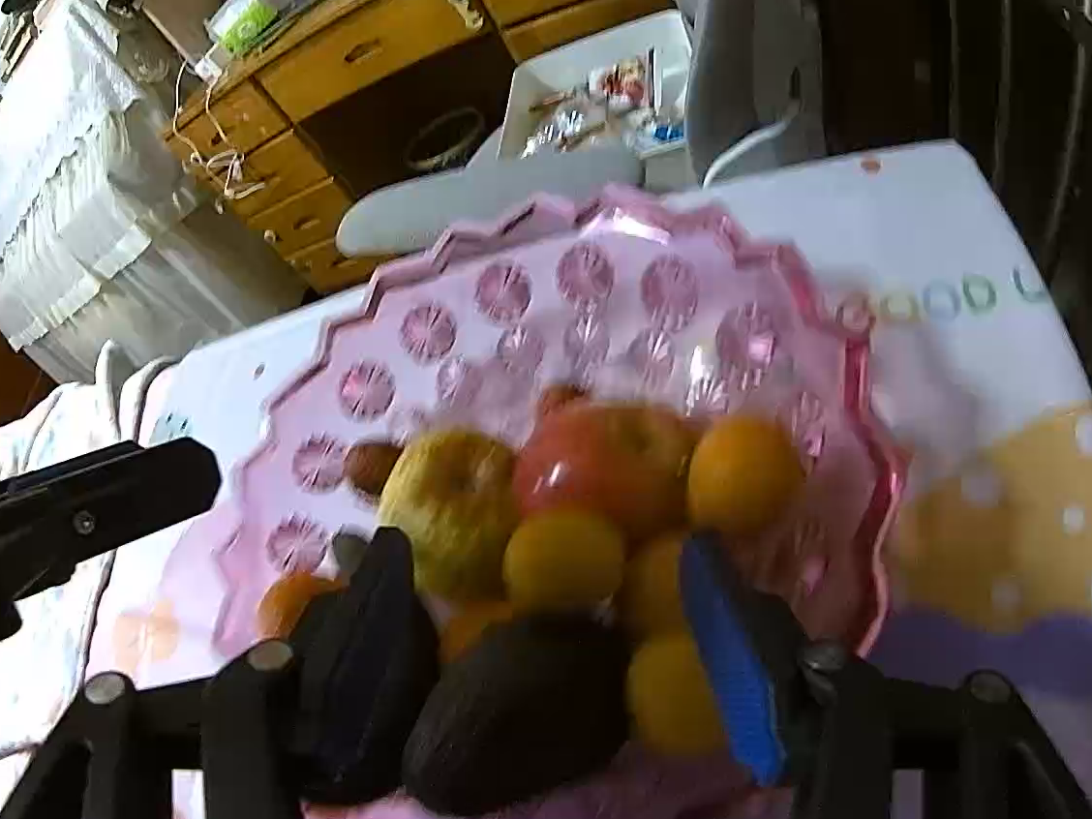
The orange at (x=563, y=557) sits 16 cm from the camera.
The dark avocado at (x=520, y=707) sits 14 cm from the camera.
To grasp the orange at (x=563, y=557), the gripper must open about 3 cm.
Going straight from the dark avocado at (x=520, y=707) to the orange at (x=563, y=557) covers 4 cm.
